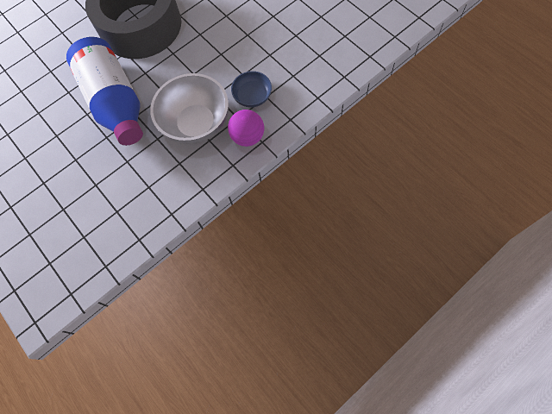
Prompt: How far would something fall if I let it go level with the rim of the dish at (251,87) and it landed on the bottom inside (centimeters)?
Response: 1.1 cm.

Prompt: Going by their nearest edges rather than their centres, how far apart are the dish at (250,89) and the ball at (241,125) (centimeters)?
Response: 1.6 cm.

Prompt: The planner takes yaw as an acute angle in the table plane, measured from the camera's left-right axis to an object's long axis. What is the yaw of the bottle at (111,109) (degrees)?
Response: 61°.

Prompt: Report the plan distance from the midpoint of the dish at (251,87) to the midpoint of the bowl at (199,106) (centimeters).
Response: 8.0 cm.

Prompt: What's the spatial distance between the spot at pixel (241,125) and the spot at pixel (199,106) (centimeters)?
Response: 8.7 cm.

